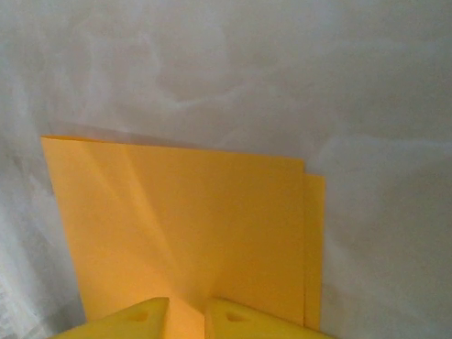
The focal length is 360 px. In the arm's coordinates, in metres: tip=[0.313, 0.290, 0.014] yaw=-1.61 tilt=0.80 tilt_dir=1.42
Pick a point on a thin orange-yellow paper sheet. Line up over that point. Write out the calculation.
Thin orange-yellow paper sheet: pixel (184, 225)
Spot straight below the gripper: (199, 309)
Gap right in the image ≈ -0.005 m
Gap up in the image ≈ 0.023 m
Image right, in the arm's axes = (cos(yaw), sin(yaw)) = (cos(-1.61), sin(-1.61)) = (-0.039, -0.999)
Image up, in the arm's axes = (-sin(yaw), cos(yaw)) = (0.999, -0.039)
Move = gap right * image right + gap up * image up = -0.005 * (-0.039, -0.999) + 0.023 * (0.999, -0.039) = (0.023, 0.004) m
Goal = tip + move = (0.313, 0.290) + (0.023, 0.004) = (0.336, 0.294) m
Distance to move = sqrt(0.023^2 + 0.004^2) = 0.023 m
Lined up before moving (within 0.02 m)? 0.023 >= 0.02, so no
